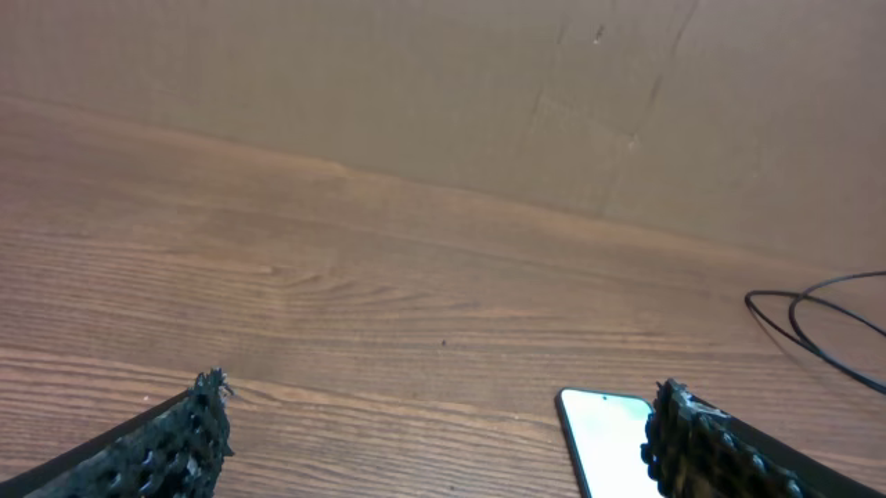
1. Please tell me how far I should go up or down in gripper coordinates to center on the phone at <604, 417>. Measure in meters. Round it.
Down 0.18 m.
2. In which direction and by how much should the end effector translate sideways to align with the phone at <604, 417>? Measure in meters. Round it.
Right 0.11 m.
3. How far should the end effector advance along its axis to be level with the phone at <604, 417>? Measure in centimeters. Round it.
16 cm.
